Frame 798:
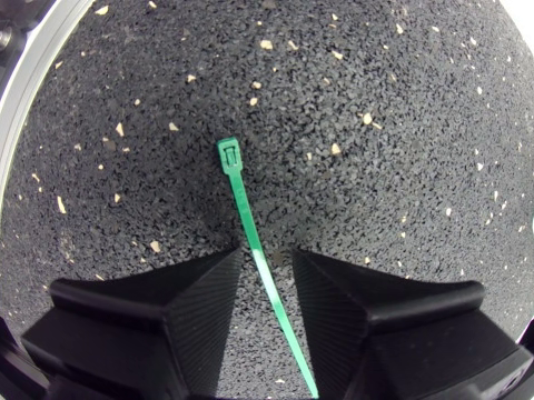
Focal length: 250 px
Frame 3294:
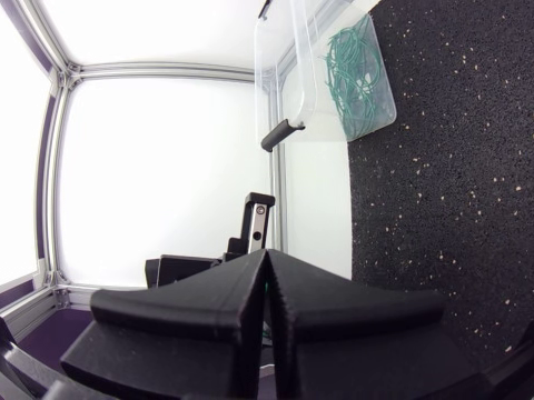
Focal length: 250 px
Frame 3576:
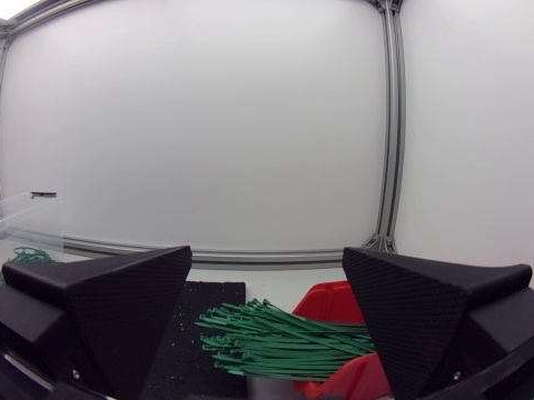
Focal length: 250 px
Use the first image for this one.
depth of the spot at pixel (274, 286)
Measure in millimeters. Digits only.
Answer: 119
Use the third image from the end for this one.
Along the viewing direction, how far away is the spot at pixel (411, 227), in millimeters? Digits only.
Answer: 121
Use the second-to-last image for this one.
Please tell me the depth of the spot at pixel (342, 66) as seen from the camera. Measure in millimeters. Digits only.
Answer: 307
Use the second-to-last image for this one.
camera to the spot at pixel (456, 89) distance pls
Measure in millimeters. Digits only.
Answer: 225
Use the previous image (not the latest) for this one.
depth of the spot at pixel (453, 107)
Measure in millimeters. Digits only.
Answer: 236
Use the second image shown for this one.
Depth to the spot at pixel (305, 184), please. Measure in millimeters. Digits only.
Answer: 674
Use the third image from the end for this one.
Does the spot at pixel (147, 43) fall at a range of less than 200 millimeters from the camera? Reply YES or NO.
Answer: YES
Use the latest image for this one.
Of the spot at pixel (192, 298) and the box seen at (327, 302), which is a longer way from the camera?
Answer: spot at pixel (192, 298)
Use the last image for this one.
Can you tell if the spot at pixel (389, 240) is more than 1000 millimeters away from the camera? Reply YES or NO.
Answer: NO
